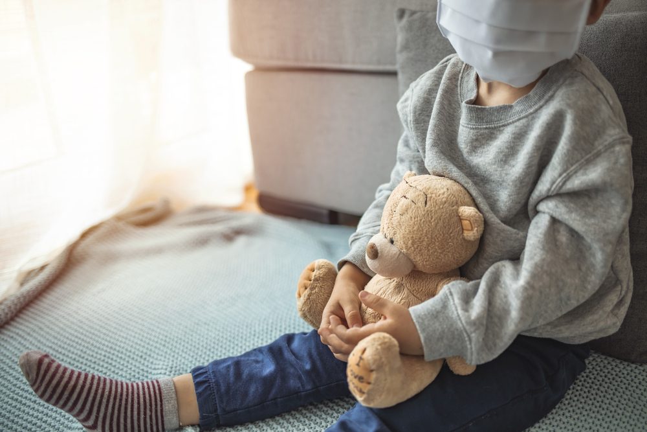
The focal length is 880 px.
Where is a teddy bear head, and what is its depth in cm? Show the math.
Location: (426, 227)
Edge pixels: (369, 265), (471, 197)
Span in pixels = sqrt((471 - 369)^2 + (265 - 197)^2) = 123 px
Physical span: about 13.8 cm
Distance from the camera = focal length * physical span / span in pixels = 880 * 13.8 / 123 = 98.7 cm
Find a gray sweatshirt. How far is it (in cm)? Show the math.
Location: (522, 207)
Edge pixels: (517, 101), (532, 334)
Span in pixels = sqrt((532 - 517)^2 + (334 - 101)^2) = 233 px
Physical span: about 25.7 cm
Distance from the camera = focal length * physical span / span in pixels = 880 * 25.7 / 233 = 97.1 cm
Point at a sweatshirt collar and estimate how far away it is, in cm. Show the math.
Location: (512, 109)
Edge pixels: (461, 109), (576, 59)
Span in pixels = sqrt((576 - 461)^2 + (109 - 59)^2) = 125 px
Physical span: about 14.2 cm
Distance from the camera = focal length * physical span / span in pixels = 880 * 14.2 / 125 = 100.0 cm
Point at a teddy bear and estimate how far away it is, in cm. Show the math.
Location: (405, 280)
Edge pixels: (358, 401), (442, 177)
Span in pixels = sqrt((442 - 358)^2 + (401 - 177)^2) = 239 px
Physical span: about 26.9 cm
Distance from the camera = focal length * physical span / span in pixels = 880 * 26.9 / 239 = 99.0 cm
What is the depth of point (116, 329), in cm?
132.5
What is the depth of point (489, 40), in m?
0.941
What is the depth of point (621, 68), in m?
1.038
